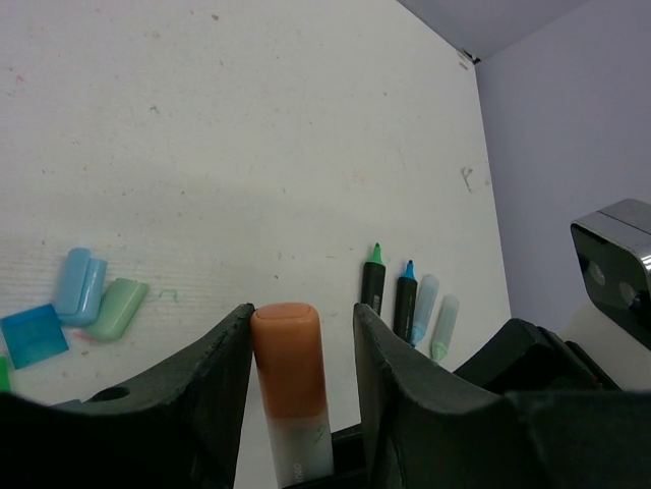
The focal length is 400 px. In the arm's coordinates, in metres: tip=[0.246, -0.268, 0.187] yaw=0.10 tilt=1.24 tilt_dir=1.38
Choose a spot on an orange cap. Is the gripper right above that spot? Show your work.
Orange cap: at (288, 346)
Where the gripper would land: (153, 338)
Offset right in the picture ≈ -0.015 m (as if seen from straight overhead; perspective puts the point's pixel right of the landing spot)
Offset up in the picture ≈ -0.014 m
Picture right, in the arm's axes = (cos(yaw), sin(yaw)) = (cos(0.10), sin(0.10)) = (0.995, 0.100)
Picture up, in the arm's axes = (-sin(yaw), cos(yaw)) = (-0.100, 0.995)
Move = offset right × picture right + offset up × picture up = -0.015 × (0.995, 0.100) + (-0.014) × (-0.100, 0.995) = (-0.014, -0.015) m
Target = tip + move = (0.246, -0.268) + (-0.014, -0.015) = (0.232, -0.283) m
Distance to move = √((-0.014)² + (-0.015)²) = 0.021 m
Lined up (within 0.02 m)? 0.021 ≥ 0.02, so no
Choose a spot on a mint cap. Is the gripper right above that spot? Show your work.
Mint cap: at (117, 309)
Where the gripper would land: (153, 338)
Offset right in the picture ≈ -0.031 m
Offset up in the picture ≈ 0.015 m
Picture right, in the arm's axes = (cos(yaw), sin(yaw)) = (cos(0.10), sin(0.10)) = (0.995, 0.100)
Picture up, in the arm's axes = (-sin(yaw), cos(yaw)) = (-0.100, 0.995)
Move = offset right × picture right + offset up × picture up = -0.031 × (0.995, 0.100) + 0.015 × (-0.100, 0.995) = (-0.032, 0.012) m
Target = tip + move = (0.246, -0.268) + (-0.032, 0.012) = (0.214, -0.256) m
Distance to move = √((-0.032)² + 0.012²) = 0.034 m
Lined up (within 0.02 m)? 0.034 ≥ 0.02, so no
